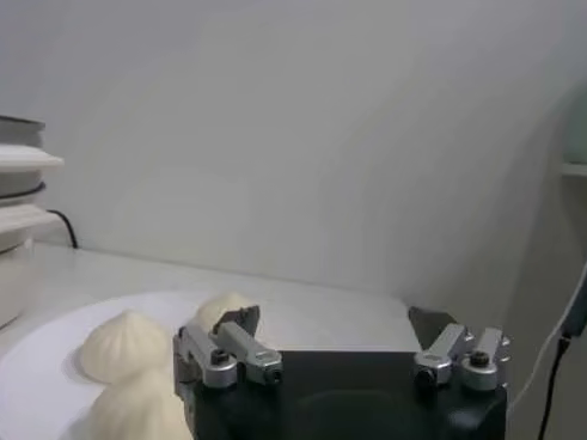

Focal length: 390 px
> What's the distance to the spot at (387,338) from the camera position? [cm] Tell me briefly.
53.6 centimetres, roughly.
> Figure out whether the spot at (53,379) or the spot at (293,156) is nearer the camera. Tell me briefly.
The spot at (53,379) is in front.
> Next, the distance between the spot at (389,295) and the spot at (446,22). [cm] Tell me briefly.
The distance is about 45.1 centimetres.
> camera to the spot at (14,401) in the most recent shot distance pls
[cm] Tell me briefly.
Around 32.9 centimetres.
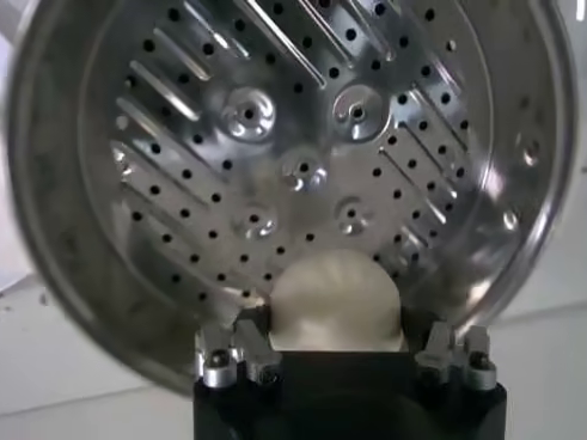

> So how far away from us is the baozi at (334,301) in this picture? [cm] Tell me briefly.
22.4 centimetres.
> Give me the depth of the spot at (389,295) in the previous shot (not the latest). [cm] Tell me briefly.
Roughly 67.6 centimetres from the viewpoint.
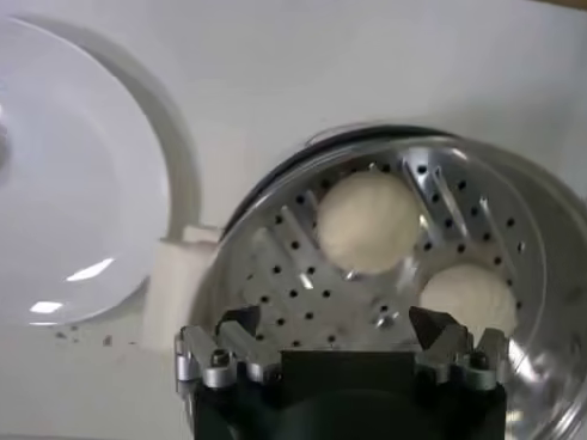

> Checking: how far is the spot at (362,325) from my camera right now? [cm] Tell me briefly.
Roughly 33.3 centimetres from the viewpoint.
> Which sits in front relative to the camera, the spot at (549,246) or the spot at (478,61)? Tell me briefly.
Looks like the spot at (549,246).
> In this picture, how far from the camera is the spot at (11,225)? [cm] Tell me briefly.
Estimated at 45.1 centimetres.
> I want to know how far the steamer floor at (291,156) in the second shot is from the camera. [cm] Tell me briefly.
The steamer floor at (291,156) in the second shot sits about 26.9 centimetres away.
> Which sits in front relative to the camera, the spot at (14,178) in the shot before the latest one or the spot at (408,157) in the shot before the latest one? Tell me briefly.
It's the spot at (14,178) in the shot before the latest one.
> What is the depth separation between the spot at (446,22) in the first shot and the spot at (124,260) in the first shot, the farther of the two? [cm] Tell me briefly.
Roughly 14.1 centimetres farther from the camera.
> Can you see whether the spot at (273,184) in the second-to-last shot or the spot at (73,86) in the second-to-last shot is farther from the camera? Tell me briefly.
It would be the spot at (273,184) in the second-to-last shot.
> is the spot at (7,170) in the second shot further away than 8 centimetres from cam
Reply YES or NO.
YES.
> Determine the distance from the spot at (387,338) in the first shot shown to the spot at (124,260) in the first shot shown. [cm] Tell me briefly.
Straight line: 48.4 centimetres.
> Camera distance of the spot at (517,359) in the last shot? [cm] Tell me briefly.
Roughly 34.0 centimetres.
